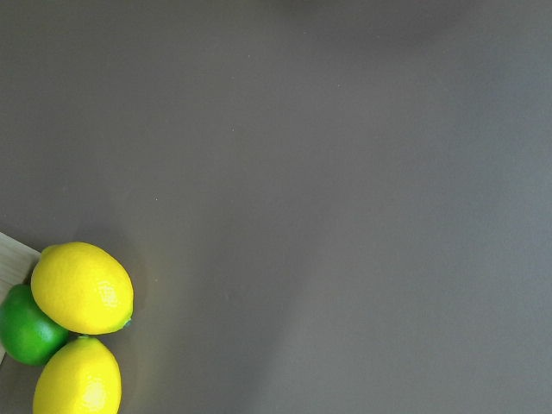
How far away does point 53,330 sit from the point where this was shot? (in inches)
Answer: 12.8 in
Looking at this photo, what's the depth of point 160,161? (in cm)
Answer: 36.7 cm
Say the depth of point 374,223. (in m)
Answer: 0.341 m
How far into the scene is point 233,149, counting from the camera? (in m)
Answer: 0.360 m
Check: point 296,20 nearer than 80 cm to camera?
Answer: yes
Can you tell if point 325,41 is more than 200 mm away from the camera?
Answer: yes
